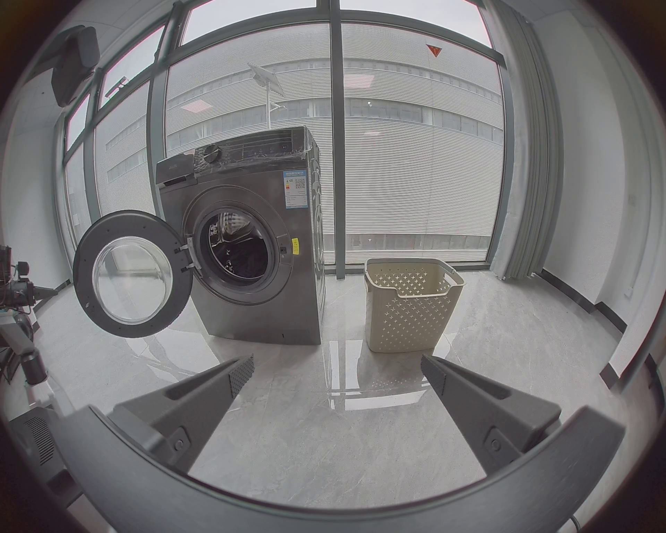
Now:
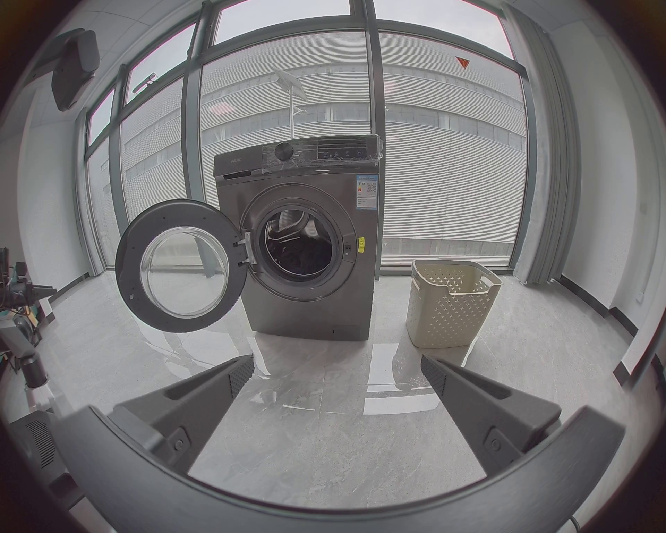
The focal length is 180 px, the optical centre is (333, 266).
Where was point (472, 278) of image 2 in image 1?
[435, 277]
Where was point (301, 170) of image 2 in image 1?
[229, 171]
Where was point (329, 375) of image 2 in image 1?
[276, 380]
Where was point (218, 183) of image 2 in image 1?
[160, 190]
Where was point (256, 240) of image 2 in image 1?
[197, 245]
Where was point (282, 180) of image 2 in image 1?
[213, 184]
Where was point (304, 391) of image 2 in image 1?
[251, 396]
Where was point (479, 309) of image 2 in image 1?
[439, 312]
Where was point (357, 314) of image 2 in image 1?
[304, 318]
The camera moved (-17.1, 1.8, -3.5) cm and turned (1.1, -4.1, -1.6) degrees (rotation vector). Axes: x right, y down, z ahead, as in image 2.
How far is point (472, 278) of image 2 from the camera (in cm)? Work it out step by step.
Same point in image 1: (435, 277)
Lens distortion: too large to triangulate
Depth: about 77.9 cm
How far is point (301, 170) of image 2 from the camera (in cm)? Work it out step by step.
Same point in image 1: (229, 171)
Lens distortion: too large to triangulate
Depth: about 51.8 cm
